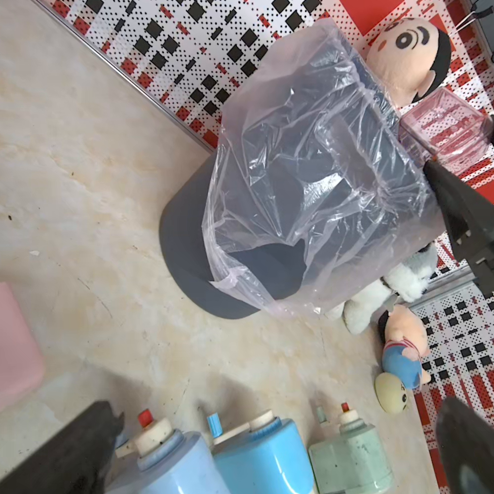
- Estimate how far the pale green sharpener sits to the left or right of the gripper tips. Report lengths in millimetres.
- Compared with the fingertips, the pale green sharpener sits off to the side by 91 millimetres to the right.
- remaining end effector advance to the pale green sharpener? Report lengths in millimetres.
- Only counting the approach direction, the pale green sharpener is forward of the fingertip plane by 177 millimetres.
